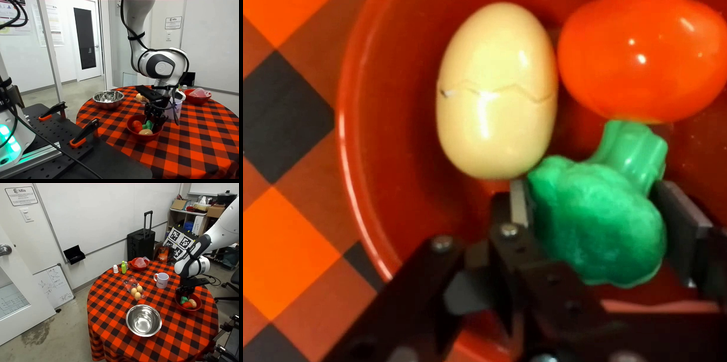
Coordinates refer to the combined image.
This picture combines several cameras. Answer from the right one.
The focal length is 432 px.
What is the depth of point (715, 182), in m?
0.17
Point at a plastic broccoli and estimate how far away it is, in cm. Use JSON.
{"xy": [598, 223], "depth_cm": 14.4}
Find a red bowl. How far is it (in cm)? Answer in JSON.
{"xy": [352, 123], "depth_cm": 14.6}
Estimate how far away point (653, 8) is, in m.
0.14
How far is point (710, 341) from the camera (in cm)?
8.8
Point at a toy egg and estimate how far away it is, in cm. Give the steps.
Position in the image: (498, 93)
Opposite edges: (496, 3), (496, 179)
Size in pixels = 179 - 3 = 176 px
Real size: about 6.3 cm
Depth = focal length * real size / size in pixels = 432 * 6.3 / 176 = 15.5 cm
